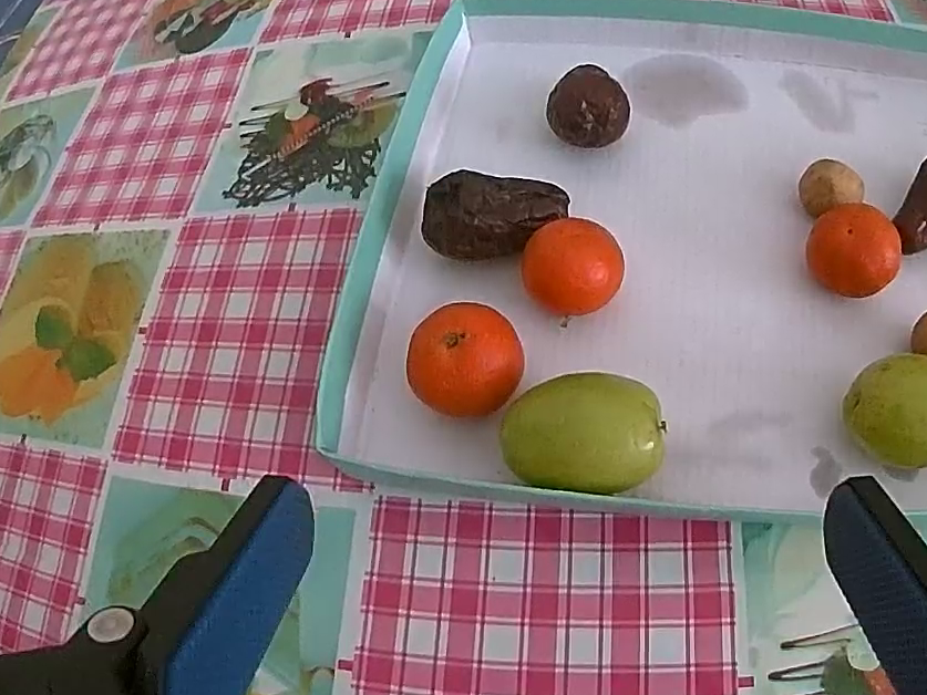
Would pulling the white tray near (748,358) to the left bring it closer to the centre of the photo? Yes.
If you moved each item into the custom-cut foam slot meant for the other, which would drop in easily, the white tray near (748,358) or the green fruit near (588,433)? The green fruit.
With a close-up lens at one fixed working distance, which of the green fruit near (588,433) or the white tray near (748,358) would take more scanning to image completely? The white tray.
